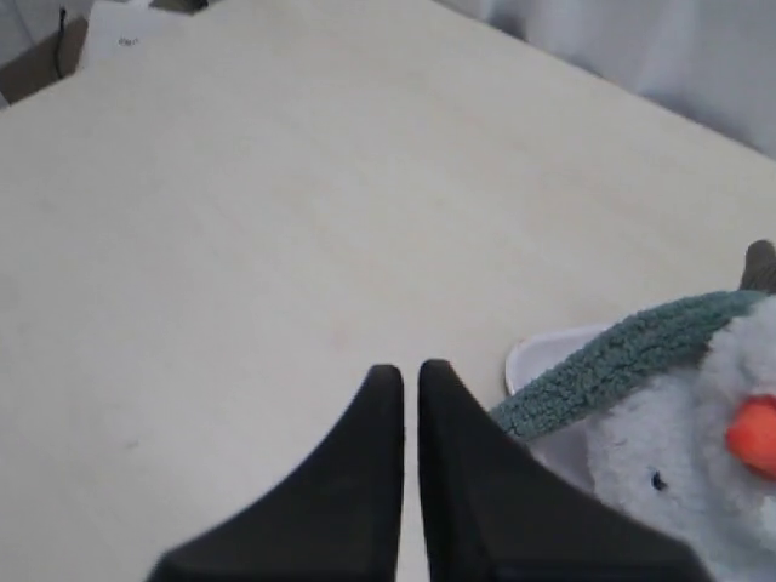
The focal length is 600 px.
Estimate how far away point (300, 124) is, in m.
0.556
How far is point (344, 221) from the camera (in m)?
0.485
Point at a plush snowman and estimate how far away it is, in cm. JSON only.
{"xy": [673, 479], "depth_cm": 26.7}
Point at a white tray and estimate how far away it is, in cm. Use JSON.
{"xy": [540, 353], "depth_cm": 41.3}
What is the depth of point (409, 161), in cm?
52.7
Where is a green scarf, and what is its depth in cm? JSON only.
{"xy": [618, 360], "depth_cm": 30.4}
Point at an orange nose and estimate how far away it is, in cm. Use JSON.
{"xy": [754, 438], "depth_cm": 20.9}
